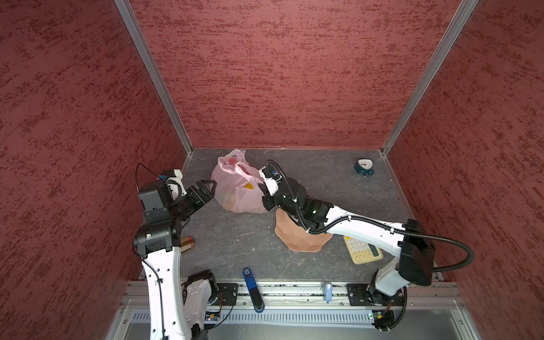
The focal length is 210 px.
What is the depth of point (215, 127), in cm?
115.6
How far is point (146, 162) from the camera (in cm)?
88.1
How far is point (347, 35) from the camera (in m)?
0.79
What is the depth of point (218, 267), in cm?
81.6
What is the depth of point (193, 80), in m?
0.94
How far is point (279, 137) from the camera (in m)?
1.20
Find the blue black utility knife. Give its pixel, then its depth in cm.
(257, 303), 69.3 cm
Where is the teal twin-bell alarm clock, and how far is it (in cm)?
(364, 167), 110.7 cm
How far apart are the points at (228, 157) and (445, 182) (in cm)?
89.1
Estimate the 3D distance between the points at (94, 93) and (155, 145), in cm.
33.7
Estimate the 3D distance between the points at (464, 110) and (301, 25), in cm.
67.4
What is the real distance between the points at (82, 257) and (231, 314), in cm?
48.9
